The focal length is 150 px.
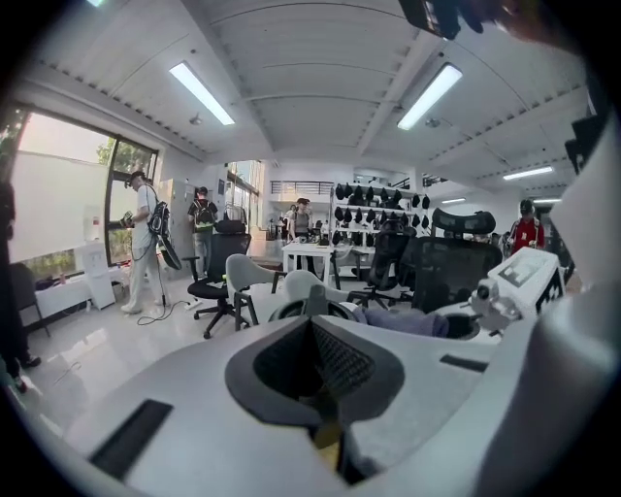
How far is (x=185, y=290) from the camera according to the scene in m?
1.881

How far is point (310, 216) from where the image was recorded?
263.3 cm

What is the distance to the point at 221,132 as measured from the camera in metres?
2.297

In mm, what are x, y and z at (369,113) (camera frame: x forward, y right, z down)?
(1800, 978, -2132)

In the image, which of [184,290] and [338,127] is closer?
[184,290]

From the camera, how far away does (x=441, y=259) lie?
0.661m

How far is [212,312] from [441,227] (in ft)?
6.898

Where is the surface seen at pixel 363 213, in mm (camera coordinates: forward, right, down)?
(2669, 1040, -595)

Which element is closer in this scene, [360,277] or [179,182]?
[360,277]

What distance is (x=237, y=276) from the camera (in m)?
1.019

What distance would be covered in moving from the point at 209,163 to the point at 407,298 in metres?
5.245

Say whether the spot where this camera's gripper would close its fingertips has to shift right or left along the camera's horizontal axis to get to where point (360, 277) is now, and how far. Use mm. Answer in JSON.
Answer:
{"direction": "right", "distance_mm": 657}

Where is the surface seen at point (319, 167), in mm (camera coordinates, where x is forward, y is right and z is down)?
(5410, 426, -3050)

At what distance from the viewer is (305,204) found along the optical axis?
2560 mm

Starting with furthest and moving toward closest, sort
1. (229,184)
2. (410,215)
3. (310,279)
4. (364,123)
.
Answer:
1. (229,184)
2. (410,215)
3. (364,123)
4. (310,279)

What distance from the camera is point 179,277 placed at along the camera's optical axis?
2279mm

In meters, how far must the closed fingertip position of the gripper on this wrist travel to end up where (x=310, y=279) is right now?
0.755

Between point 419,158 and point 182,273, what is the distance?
6030mm

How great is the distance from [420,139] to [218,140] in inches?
169.09

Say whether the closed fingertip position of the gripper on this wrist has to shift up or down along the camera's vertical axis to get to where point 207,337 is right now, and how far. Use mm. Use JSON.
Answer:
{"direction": "down", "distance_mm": 827}

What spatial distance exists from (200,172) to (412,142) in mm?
5118

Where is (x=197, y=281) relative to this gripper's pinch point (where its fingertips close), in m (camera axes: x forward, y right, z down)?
(1.126, -1.125, 0.327)

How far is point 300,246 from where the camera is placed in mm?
1974

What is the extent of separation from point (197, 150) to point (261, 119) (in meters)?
2.081

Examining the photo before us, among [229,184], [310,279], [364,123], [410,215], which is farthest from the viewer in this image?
[229,184]

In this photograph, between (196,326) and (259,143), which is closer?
(196,326)

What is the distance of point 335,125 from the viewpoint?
226.2 centimetres
